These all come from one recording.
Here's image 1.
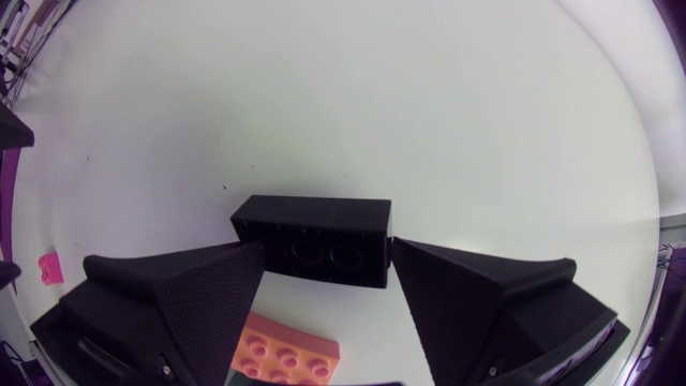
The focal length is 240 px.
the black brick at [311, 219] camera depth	9.2 cm
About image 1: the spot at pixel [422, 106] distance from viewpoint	13.6 cm
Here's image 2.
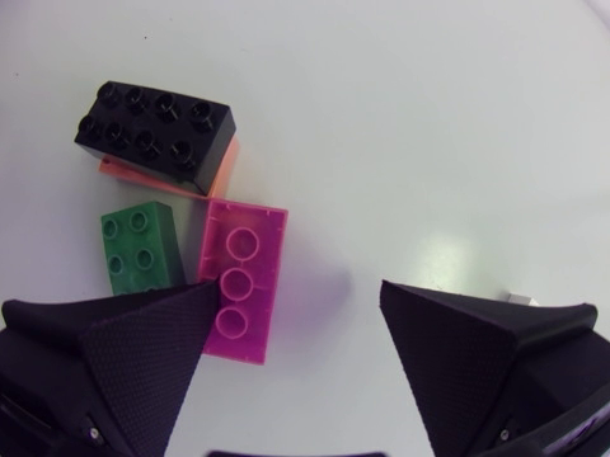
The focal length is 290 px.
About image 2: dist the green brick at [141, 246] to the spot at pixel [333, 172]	9.3 cm
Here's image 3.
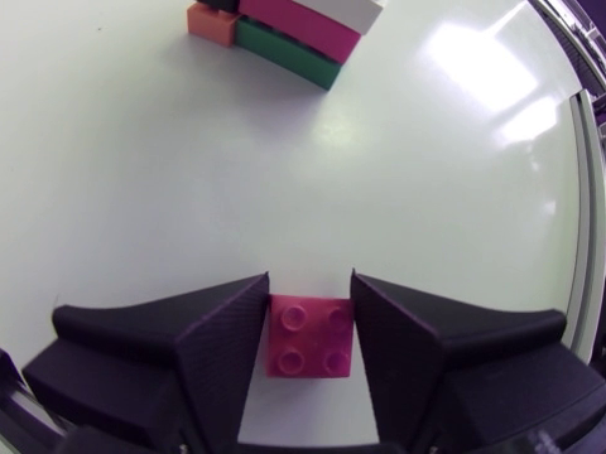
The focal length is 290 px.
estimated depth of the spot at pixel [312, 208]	12.9 cm
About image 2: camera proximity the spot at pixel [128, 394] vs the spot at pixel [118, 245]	the spot at pixel [128, 394]
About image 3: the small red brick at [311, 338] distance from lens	9.9 cm
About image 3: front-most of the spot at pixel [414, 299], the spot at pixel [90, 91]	the spot at pixel [414, 299]
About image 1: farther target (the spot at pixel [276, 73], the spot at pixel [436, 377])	the spot at pixel [276, 73]
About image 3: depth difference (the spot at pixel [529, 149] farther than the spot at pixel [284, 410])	7.9 cm
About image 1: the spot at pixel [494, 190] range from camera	12.9 cm
